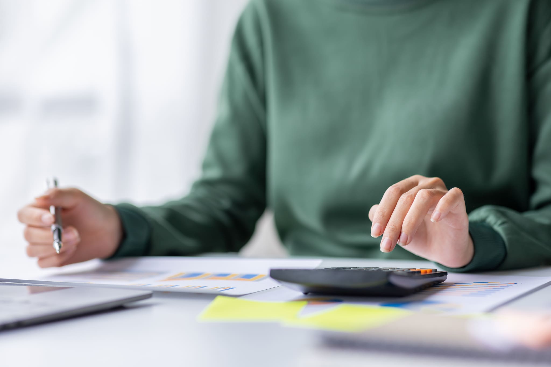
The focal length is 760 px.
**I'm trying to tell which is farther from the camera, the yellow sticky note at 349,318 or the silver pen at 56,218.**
Measured from the camera, the farther of the yellow sticky note at 349,318 and the silver pen at 56,218 is the silver pen.

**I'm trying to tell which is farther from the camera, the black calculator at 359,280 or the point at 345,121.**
Measured from the camera, the farther of the black calculator at 359,280 and the point at 345,121 is the point at 345,121.

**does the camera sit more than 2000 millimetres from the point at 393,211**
No

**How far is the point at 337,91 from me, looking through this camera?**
The camera sees the point at 337,91 at a depth of 120.5 centimetres.

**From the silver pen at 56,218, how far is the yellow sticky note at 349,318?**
In the real scene, the silver pen at 56,218 and the yellow sticky note at 349,318 are separated by 46.5 centimetres, point to point.

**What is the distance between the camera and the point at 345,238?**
The distance from the camera to the point at 345,238 is 114.4 centimetres.

